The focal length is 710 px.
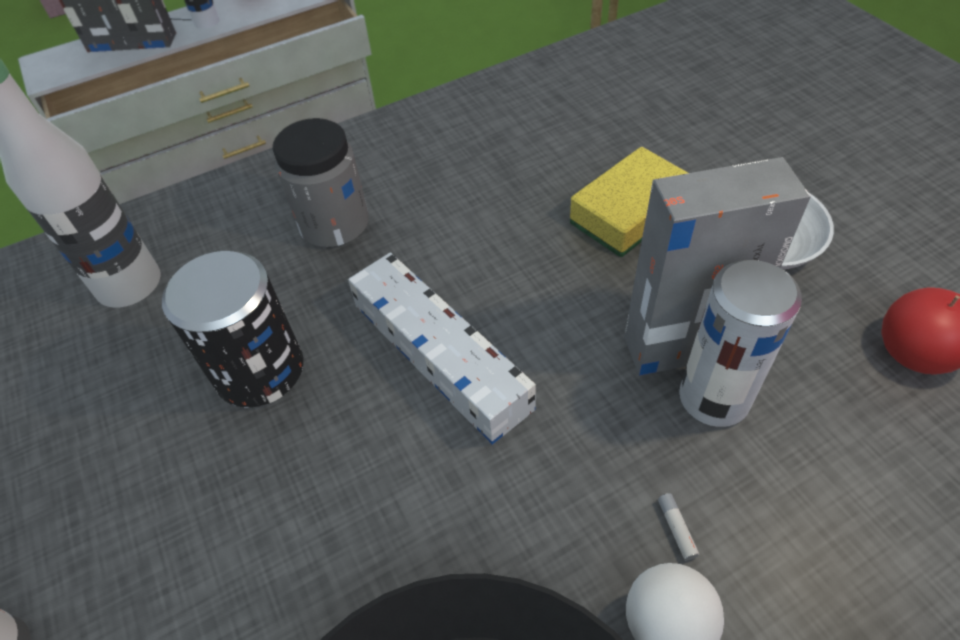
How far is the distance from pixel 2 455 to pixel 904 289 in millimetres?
743

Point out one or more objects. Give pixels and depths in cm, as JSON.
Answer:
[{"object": "can", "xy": [234, 327], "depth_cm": 48.2}]

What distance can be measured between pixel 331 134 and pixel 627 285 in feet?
0.940

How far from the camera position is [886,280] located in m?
0.604

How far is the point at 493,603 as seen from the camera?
433mm

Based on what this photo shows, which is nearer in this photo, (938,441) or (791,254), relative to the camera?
(938,441)

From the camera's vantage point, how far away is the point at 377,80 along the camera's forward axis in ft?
8.000

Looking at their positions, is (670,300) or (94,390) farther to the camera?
(94,390)

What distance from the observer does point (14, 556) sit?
0.498 m

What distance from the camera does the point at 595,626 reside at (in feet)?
1.340

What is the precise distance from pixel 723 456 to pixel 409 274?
0.283m

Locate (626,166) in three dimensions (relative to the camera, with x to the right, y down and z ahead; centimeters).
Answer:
(13.7, -14.3, 66.0)

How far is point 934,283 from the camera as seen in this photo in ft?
1.966

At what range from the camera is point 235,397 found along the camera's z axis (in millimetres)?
546

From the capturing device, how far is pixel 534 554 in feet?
1.570

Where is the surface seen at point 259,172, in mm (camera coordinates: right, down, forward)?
(-230, -154, 736)

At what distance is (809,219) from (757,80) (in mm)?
234
